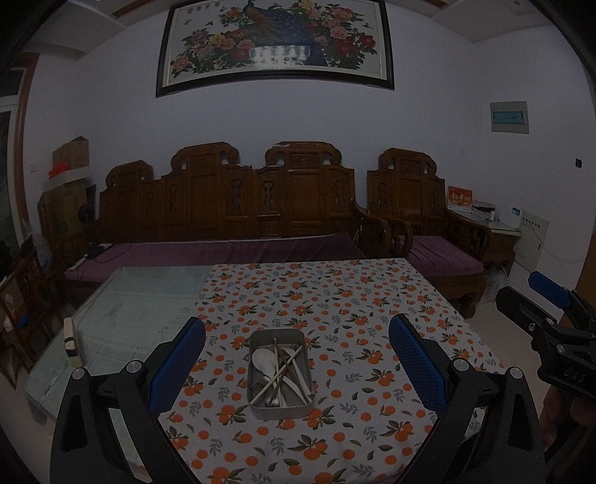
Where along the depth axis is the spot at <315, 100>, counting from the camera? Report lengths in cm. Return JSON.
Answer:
{"value_cm": 134.3}
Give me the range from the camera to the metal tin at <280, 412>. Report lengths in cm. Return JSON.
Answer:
{"value_cm": 33.1}
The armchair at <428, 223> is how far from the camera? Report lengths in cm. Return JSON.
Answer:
{"value_cm": 158.0}
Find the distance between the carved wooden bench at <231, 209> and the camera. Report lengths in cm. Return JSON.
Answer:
{"value_cm": 150.7}
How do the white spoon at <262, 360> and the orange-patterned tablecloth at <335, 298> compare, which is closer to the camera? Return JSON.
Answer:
{"value": "white spoon"}
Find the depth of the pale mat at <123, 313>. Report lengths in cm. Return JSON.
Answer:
{"value_cm": 59.5}
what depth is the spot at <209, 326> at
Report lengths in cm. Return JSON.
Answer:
{"value_cm": 58.3}
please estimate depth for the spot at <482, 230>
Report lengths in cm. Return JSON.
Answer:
{"value_cm": 114.7}
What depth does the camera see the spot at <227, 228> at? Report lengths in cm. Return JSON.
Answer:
{"value_cm": 152.2}
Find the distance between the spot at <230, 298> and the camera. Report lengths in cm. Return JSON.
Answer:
{"value_cm": 71.1}
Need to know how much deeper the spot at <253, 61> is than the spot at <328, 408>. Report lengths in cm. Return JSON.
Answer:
{"value_cm": 81.1}
